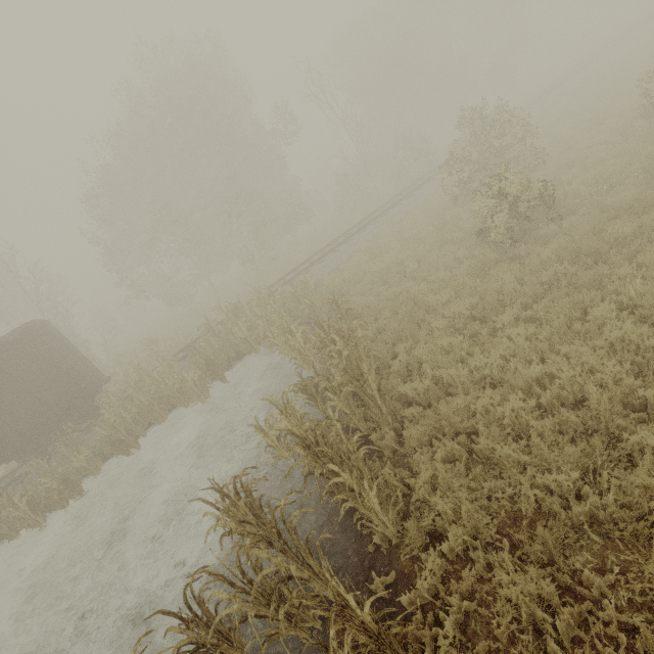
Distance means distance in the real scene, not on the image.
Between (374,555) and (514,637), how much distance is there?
187 cm

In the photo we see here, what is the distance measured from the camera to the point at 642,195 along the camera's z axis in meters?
7.72

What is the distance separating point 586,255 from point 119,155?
2692cm

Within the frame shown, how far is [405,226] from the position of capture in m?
16.8

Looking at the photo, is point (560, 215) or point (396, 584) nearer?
point (396, 584)

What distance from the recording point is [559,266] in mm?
7066

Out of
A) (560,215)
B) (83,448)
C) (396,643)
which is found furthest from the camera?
(83,448)

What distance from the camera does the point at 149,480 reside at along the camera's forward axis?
10141 mm

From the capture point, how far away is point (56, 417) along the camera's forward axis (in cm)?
1334

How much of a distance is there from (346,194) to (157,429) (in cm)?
2335

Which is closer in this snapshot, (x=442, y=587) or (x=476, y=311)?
(x=442, y=587)

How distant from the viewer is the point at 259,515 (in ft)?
18.4

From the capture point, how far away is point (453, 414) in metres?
5.68

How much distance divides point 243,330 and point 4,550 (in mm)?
11181

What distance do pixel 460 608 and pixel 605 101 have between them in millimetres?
22624

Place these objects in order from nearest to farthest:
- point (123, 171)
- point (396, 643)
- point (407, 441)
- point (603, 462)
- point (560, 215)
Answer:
point (396, 643) → point (603, 462) → point (407, 441) → point (560, 215) → point (123, 171)

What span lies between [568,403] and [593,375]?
2.06 ft

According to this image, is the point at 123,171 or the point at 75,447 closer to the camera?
the point at 75,447

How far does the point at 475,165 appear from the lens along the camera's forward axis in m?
14.3

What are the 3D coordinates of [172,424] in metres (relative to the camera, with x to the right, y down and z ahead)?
(-5.99, 3.77, 12.65)
